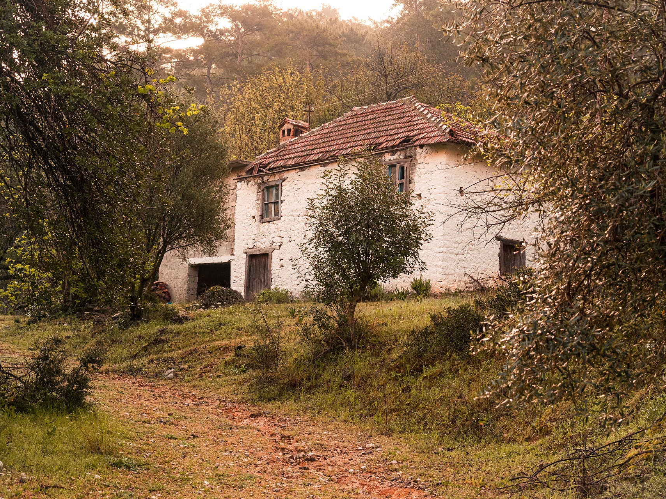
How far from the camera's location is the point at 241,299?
73.1 ft

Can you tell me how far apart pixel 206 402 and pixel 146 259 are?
3.86m

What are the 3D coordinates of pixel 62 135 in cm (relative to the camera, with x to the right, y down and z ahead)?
(-334, -141, 733)

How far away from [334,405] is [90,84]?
6909 mm

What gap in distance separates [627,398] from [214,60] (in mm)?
41620

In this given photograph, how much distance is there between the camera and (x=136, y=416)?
964 cm

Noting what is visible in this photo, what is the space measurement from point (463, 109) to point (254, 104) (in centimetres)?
2675

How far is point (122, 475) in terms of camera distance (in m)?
6.78

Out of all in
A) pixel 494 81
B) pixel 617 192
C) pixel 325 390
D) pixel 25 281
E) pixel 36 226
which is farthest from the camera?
pixel 325 390

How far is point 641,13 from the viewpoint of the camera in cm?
486

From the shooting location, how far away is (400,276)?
62.5ft

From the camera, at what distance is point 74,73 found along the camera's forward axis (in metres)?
7.22

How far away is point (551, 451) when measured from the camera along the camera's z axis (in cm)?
788

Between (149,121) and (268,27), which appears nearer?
(149,121)

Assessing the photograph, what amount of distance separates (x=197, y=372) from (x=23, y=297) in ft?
17.9

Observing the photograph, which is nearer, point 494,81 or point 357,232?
point 494,81

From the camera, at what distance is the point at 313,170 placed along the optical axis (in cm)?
2198

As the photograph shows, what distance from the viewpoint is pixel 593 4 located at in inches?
188

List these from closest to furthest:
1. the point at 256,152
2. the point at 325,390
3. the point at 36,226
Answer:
the point at 36,226 < the point at 325,390 < the point at 256,152

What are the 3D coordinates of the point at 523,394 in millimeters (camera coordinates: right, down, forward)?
(1532, 1164, 4793)

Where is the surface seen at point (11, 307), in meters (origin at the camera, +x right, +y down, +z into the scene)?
(-5.99, 1.09, 11.10)

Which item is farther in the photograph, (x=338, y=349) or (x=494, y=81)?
(x=338, y=349)

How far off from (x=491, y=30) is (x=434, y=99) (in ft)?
106
